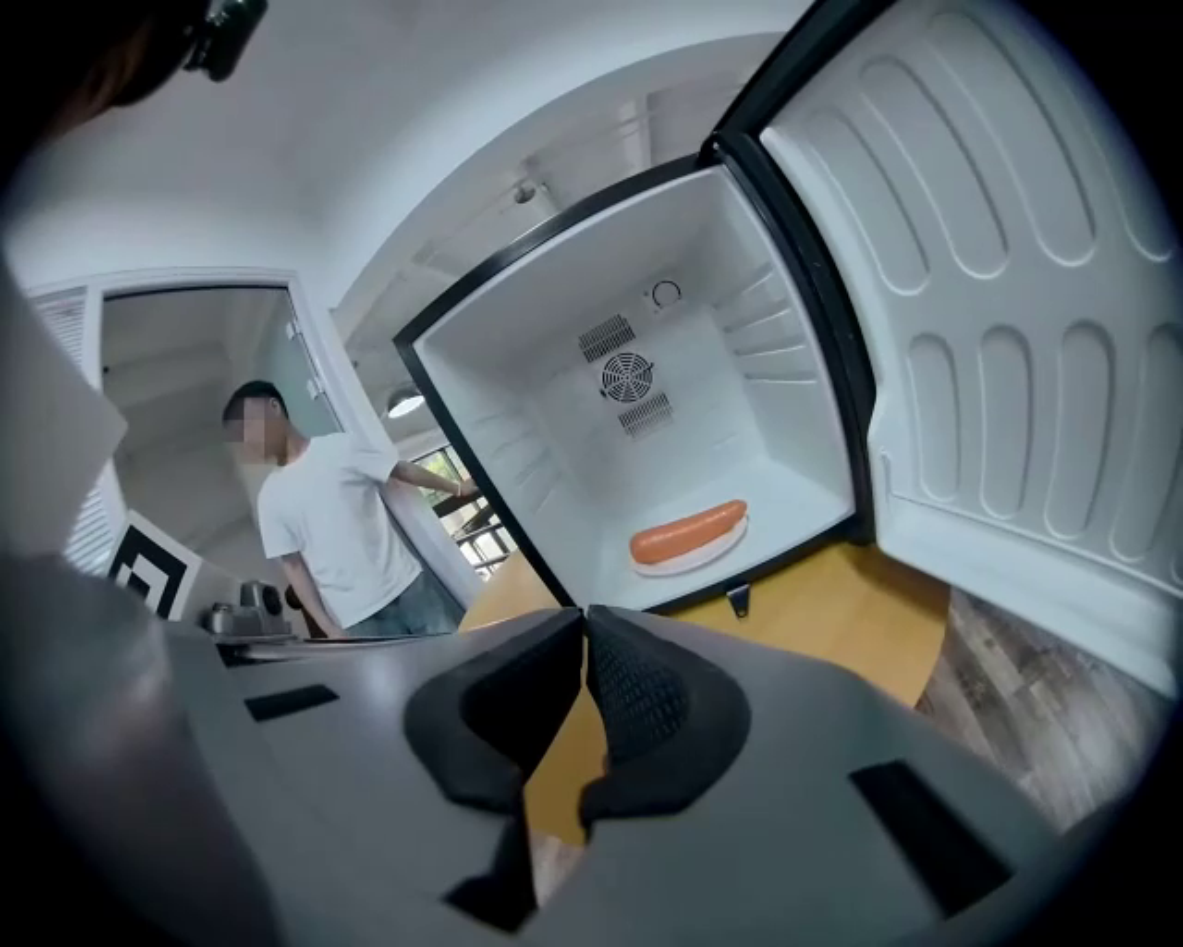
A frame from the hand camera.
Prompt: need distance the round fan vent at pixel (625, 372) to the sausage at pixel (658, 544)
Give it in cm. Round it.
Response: 29 cm

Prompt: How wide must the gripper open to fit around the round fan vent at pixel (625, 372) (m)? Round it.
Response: 0.08 m

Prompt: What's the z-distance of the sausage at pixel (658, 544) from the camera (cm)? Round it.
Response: 38 cm

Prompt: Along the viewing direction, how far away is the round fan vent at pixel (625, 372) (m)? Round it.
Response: 0.46 m

